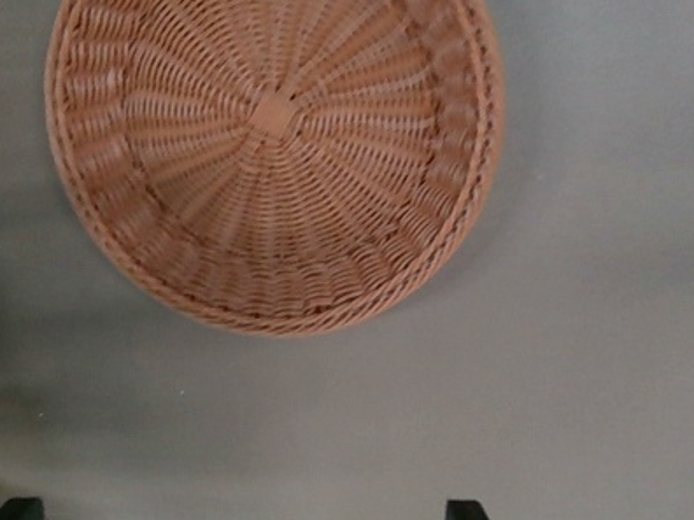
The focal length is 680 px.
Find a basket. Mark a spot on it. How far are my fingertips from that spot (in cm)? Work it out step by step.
Where the fingertips would meet: at (250, 510), depth ≈ 16.3 cm
Basket: at (274, 69), depth ≈ 45.4 cm
Forward = object depth − fingertip depth = 45.4 − 16.3 = 29.1 cm
Right of the fingertips ≈ -0.6 cm
Down from the fingertips ≈ -20.2 cm
Distance = √(forward² + right² + down²) = √(29.1² + (-0.6)² + (-20.2)²) = 35.4 cm
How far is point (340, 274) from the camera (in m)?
0.487
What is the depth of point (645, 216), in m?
0.470
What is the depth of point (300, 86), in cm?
45.6
